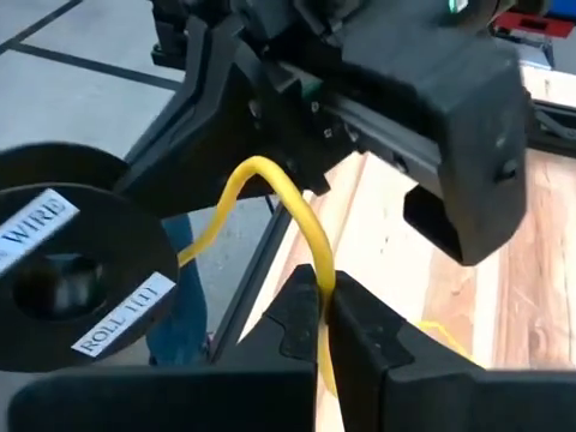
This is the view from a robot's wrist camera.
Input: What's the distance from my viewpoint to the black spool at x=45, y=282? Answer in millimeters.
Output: 112 millimetres
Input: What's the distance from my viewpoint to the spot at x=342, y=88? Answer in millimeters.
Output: 109 millimetres
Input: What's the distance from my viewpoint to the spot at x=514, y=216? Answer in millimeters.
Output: 91 millimetres
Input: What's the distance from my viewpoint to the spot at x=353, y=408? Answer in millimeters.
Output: 76 millimetres
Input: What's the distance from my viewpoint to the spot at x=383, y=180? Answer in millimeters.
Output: 433 millimetres
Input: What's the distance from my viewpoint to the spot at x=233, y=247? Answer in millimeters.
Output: 1260 millimetres
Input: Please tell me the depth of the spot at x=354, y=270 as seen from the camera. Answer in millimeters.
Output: 364 millimetres
